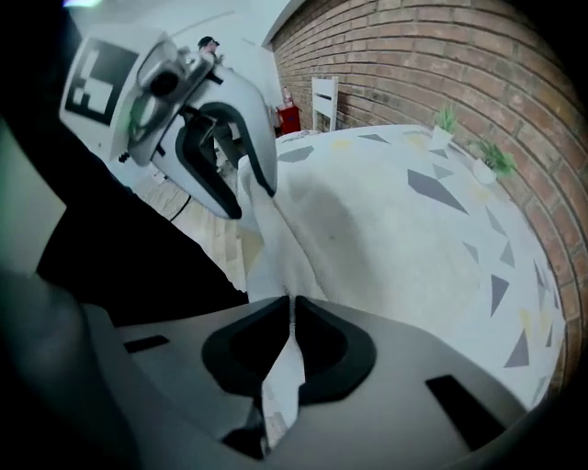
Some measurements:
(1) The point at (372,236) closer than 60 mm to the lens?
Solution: nope
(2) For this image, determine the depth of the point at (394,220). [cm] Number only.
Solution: 14.9
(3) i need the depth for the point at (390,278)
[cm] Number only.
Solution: 11.8
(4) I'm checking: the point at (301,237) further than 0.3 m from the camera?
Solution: nope
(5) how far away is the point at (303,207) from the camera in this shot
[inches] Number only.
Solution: 7.0
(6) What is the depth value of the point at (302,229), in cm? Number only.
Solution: 16.2
